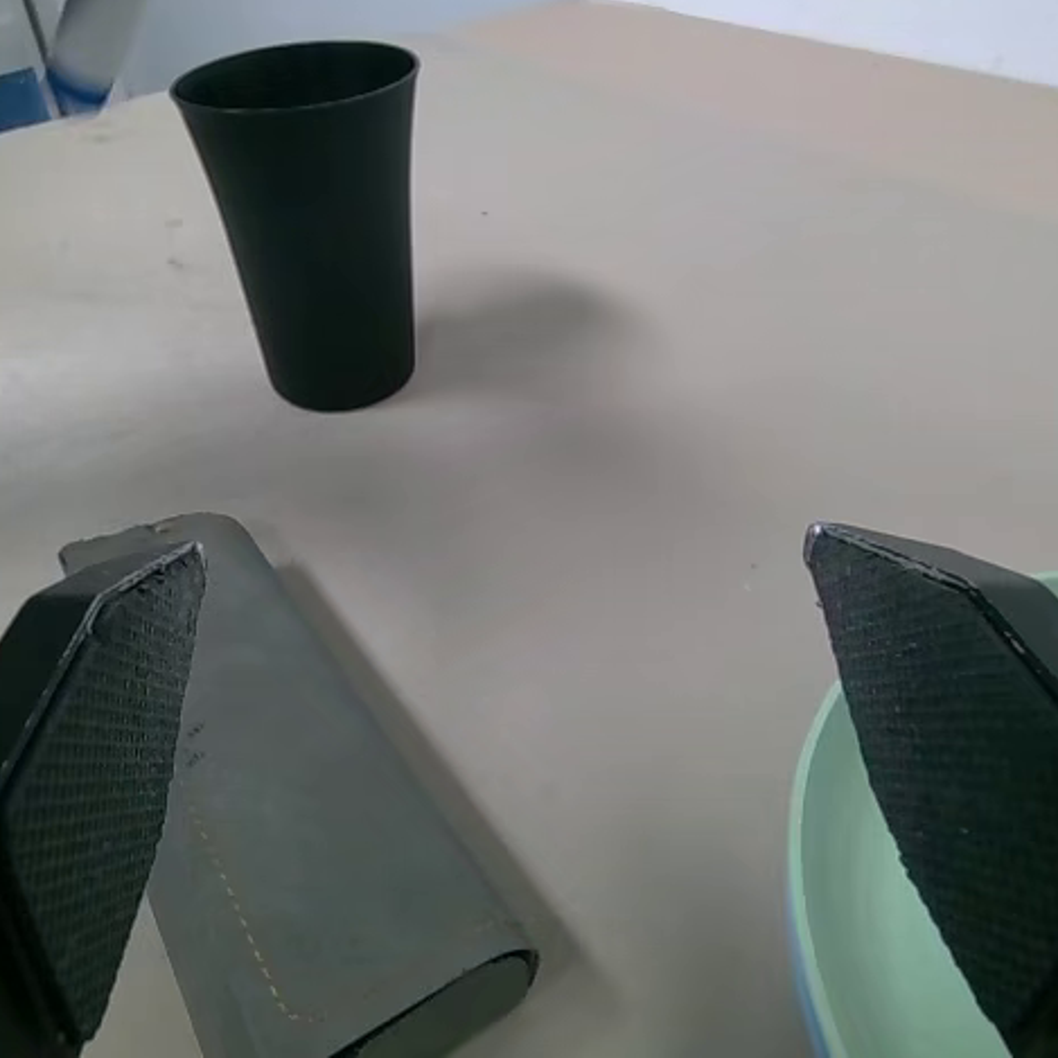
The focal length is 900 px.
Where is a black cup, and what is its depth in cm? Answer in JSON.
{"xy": [316, 213], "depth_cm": 28.9}
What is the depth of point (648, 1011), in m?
0.17
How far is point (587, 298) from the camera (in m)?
0.39
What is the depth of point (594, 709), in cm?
22.5
